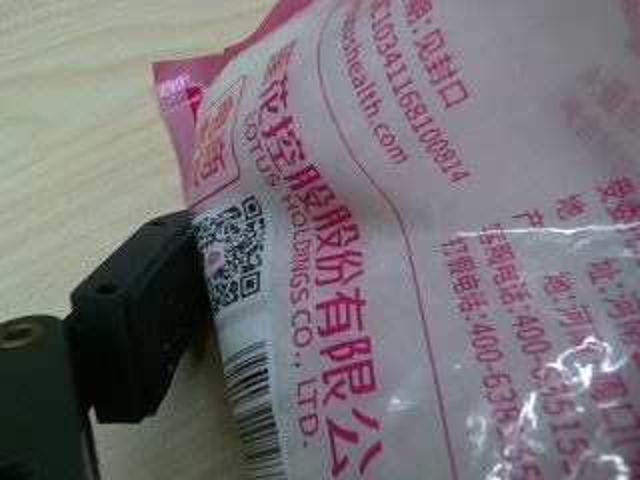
[INFO] the packet at [465, 229] camera depth (millimetres): 59
[INFO] the spot at pixel [419, 79] distance to camera (millimetres): 60
[INFO] distance between the spot at pixel [433, 211] and the packet at [465, 229] (millimetres): 5
[INFO] the spot at pixel [197, 449] camera range (millimetres): 89
[INFO] estimated depth of the spot at pixel [433, 211] (millimetres): 61
